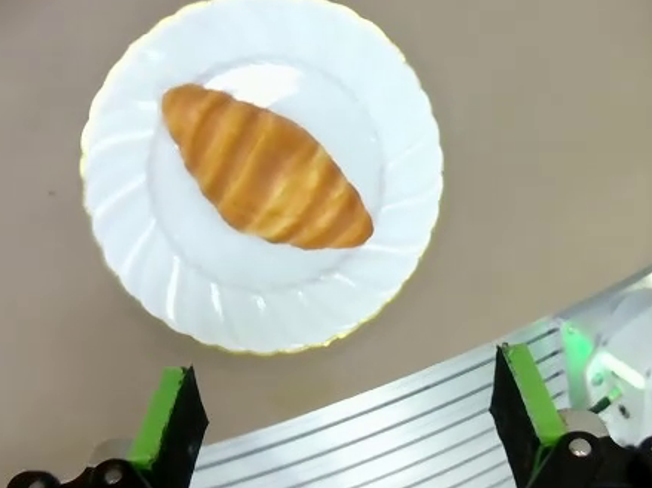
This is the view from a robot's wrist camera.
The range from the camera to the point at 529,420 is 10.7 centimetres.
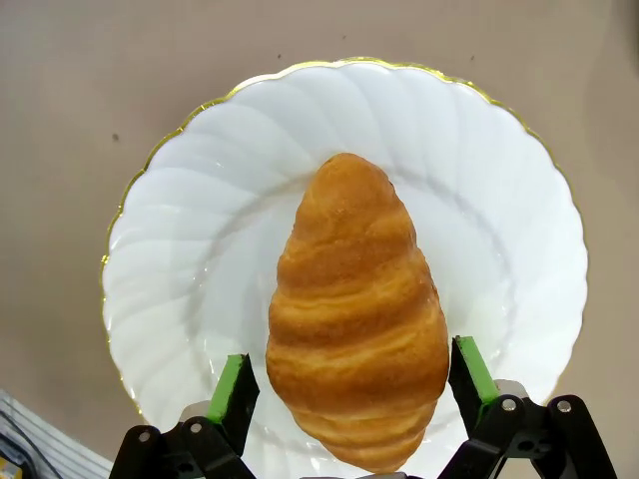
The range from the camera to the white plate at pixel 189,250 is 13.4 centimetres.
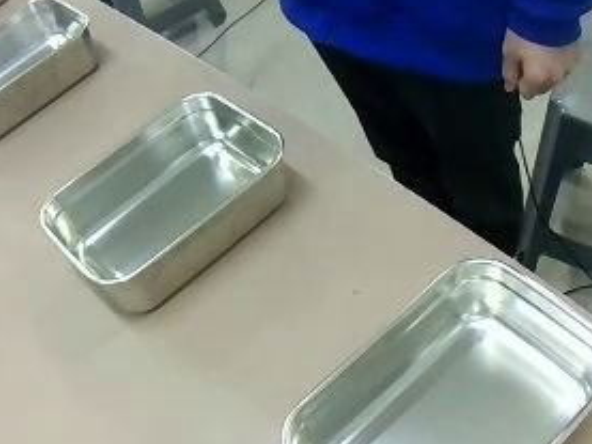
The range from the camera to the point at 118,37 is 83.4 centimetres.
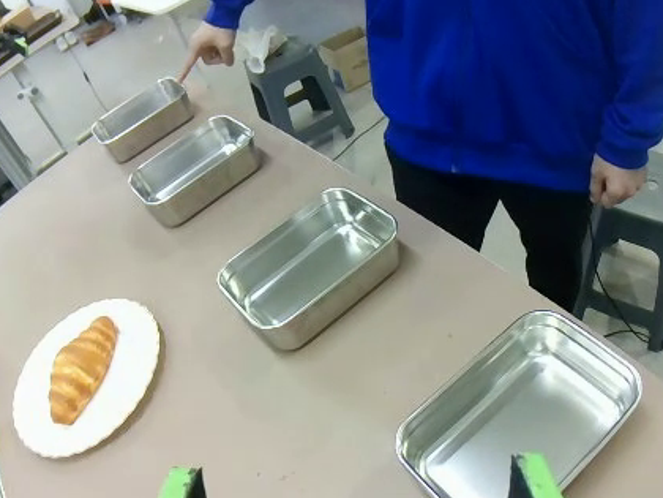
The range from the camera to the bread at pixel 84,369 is 60.7 centimetres.
